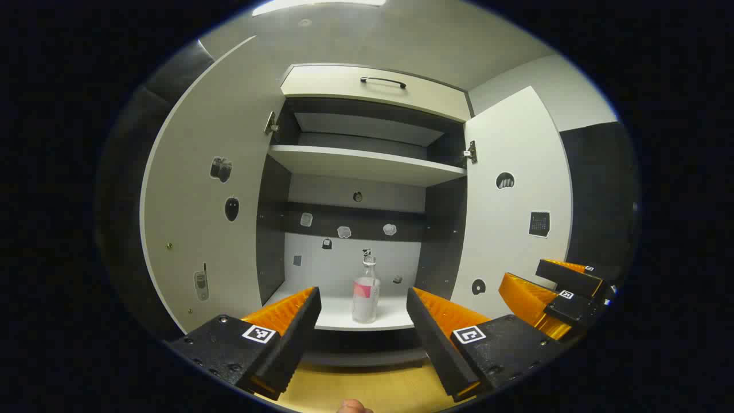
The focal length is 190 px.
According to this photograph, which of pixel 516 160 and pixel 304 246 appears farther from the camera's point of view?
pixel 304 246

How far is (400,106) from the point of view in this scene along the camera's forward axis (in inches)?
14.42

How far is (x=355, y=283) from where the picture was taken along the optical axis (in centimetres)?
36.8

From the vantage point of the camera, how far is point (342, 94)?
0.33 m

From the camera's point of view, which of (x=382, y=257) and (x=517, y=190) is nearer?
(x=517, y=190)

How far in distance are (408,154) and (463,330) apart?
646 mm

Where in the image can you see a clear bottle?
(366, 291)

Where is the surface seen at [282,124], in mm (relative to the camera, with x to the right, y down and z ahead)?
(-208, -240, 375)

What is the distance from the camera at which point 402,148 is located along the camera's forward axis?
62.4 cm

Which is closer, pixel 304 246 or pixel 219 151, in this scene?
pixel 219 151

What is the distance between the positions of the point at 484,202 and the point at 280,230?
559 millimetres

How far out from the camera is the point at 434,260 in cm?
51.0

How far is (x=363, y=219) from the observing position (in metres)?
0.61

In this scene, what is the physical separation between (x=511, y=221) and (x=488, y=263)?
0.10m

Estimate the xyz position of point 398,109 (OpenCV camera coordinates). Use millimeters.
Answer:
(76, -277, 380)

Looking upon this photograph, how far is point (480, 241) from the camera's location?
0.32 metres

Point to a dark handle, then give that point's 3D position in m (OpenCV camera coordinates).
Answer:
[401,84], at (0.083, -0.347, 0.340)

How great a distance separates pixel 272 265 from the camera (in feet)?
1.47

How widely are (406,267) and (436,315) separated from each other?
0.56m
